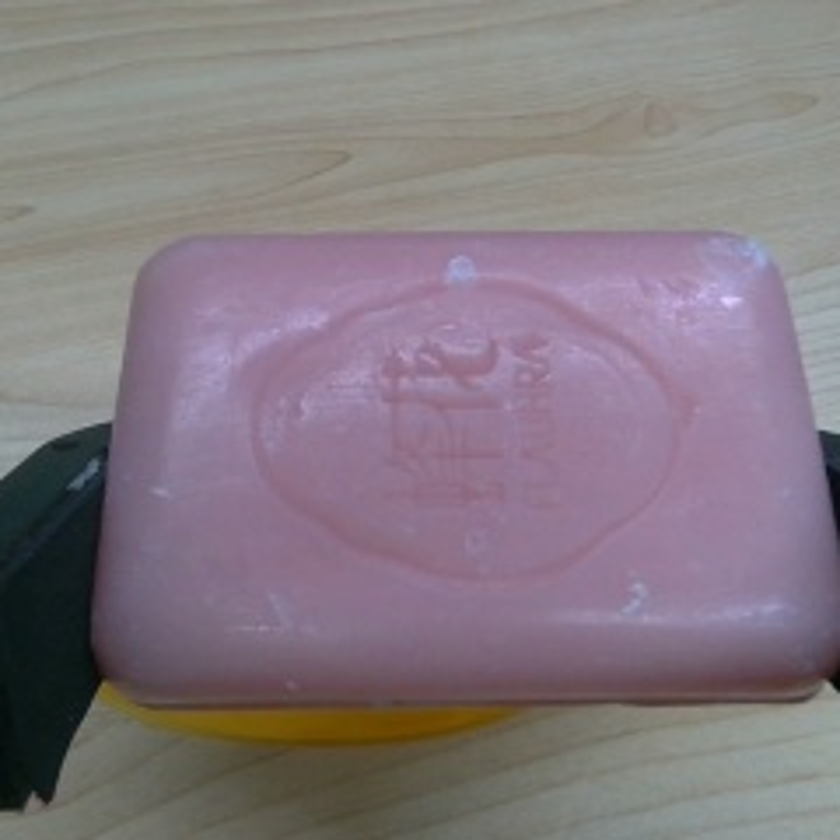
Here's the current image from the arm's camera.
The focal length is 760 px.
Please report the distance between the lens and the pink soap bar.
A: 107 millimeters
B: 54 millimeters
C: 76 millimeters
C: 76 millimeters
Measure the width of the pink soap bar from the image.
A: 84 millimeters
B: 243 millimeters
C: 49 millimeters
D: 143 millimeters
C: 49 millimeters
